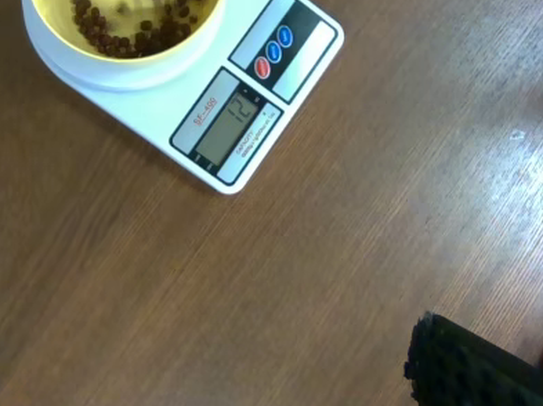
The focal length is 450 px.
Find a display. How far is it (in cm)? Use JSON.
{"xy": [234, 119], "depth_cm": 31.9}
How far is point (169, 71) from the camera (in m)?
0.295
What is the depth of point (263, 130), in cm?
32.1
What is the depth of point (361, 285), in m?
0.327
